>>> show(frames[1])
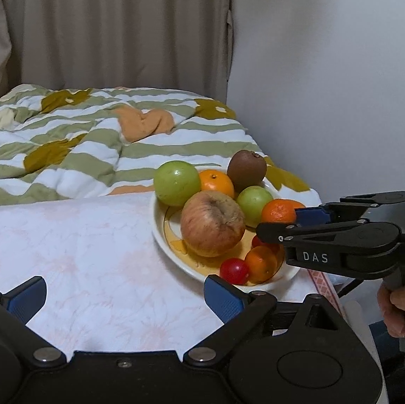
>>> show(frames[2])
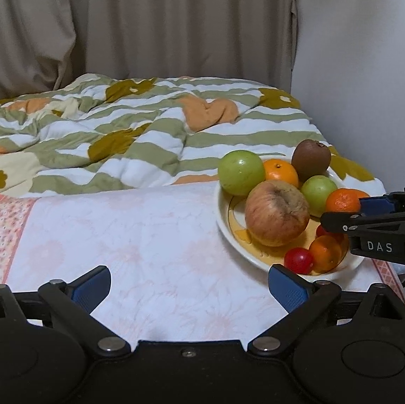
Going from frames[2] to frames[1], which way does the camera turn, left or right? Right
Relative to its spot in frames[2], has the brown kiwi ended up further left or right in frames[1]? Left
